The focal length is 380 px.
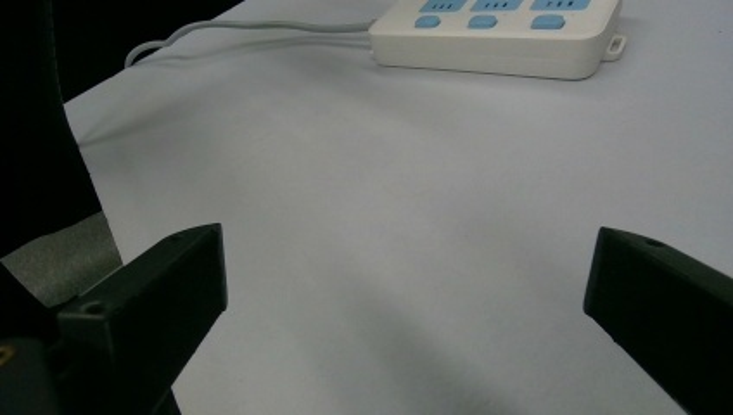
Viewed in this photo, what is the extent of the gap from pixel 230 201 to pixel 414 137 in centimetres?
13.1

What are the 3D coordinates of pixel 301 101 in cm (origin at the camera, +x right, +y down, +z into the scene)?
(-5.4, -8.9, 31.4)

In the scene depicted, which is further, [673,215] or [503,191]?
[503,191]

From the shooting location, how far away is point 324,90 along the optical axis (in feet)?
1.031

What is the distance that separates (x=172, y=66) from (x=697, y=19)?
1.651 feet

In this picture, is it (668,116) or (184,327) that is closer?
(184,327)

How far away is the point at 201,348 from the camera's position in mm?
188

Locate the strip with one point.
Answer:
[497, 31]

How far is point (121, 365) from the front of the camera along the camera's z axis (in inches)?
2.36

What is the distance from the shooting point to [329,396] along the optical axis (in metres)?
0.155

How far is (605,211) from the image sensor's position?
17.0 centimetres

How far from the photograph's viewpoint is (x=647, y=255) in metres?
0.070

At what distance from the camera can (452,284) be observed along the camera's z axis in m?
0.171

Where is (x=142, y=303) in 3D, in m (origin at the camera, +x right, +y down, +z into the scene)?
(-0.039, 0.017, 0.065)

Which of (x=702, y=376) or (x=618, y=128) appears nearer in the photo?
(x=702, y=376)

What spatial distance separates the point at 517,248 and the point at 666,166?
3.20 inches

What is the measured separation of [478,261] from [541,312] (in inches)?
1.35

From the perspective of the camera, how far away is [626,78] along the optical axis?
0.220 metres
